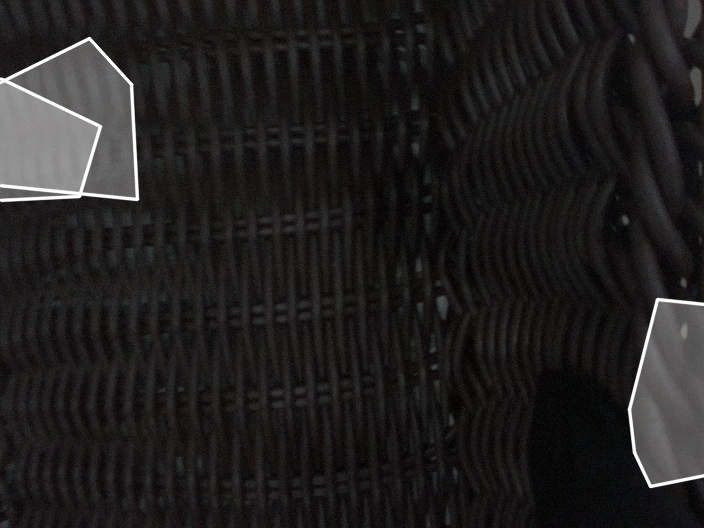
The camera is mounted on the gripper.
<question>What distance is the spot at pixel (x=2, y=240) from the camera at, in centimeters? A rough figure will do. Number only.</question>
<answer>22</answer>
